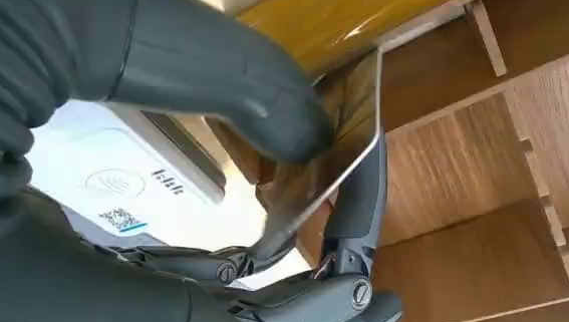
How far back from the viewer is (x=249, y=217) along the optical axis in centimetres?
34.1

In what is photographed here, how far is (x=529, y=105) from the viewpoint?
18.0cm

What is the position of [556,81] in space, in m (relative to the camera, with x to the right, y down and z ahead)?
(0.113, -0.033, 0.171)

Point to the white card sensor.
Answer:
(119,183)

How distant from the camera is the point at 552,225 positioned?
0.154m

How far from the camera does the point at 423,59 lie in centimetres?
15.8

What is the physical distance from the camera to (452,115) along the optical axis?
191 mm

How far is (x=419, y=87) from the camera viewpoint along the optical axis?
15.0 cm

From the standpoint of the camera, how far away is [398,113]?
5.81 inches

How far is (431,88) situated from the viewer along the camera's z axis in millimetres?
147
